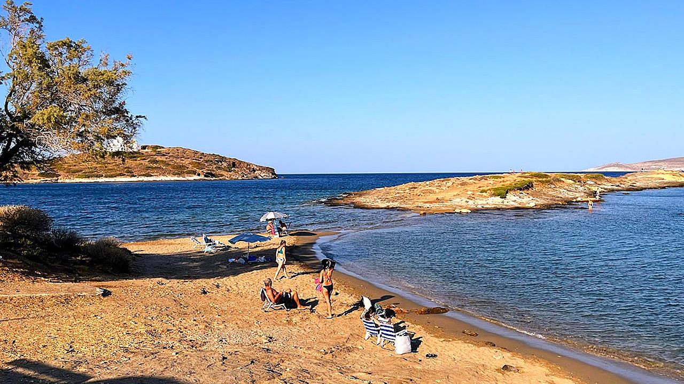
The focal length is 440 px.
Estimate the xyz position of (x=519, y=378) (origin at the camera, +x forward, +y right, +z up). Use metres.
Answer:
(9.72, 3.95, -4.16)

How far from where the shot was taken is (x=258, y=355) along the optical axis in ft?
32.9

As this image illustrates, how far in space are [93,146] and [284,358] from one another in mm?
9925

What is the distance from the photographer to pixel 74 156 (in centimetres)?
1489

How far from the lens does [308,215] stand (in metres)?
50.2

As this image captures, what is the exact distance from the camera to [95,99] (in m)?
14.6

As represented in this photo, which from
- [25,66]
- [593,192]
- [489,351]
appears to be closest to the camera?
[489,351]

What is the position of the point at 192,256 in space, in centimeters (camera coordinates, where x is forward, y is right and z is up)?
(2498, -854, -368)

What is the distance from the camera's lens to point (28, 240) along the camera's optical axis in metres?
17.6

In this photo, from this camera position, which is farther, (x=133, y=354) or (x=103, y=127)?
(x=103, y=127)

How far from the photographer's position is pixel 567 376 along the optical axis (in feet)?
32.3

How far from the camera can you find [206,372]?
8750 mm

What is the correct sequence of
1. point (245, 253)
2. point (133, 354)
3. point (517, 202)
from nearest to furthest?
point (133, 354) → point (245, 253) → point (517, 202)

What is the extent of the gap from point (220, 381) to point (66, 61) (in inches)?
501

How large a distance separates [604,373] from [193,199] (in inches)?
2940

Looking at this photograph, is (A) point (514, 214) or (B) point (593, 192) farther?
(B) point (593, 192)

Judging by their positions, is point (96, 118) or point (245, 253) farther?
point (245, 253)

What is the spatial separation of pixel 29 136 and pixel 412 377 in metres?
14.6

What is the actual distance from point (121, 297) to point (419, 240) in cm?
2065

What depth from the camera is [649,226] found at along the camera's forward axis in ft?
119

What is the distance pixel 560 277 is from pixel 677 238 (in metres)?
17.8

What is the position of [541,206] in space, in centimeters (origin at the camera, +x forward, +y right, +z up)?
(5556, 2539, -187)

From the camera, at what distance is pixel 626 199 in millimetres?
66312
